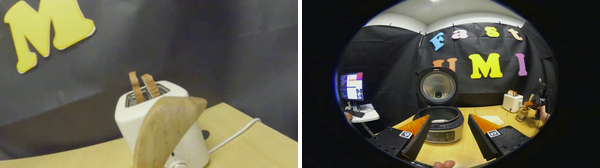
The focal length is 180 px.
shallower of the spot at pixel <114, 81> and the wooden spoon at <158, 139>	The wooden spoon at <158, 139>.
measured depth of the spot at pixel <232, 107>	48.3 centimetres.
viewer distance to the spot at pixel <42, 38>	48.2 centimetres.
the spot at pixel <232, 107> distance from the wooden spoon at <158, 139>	46.6 centimetres.
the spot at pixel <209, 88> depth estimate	50.8 centimetres.
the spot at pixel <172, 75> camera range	48.5 centimetres.
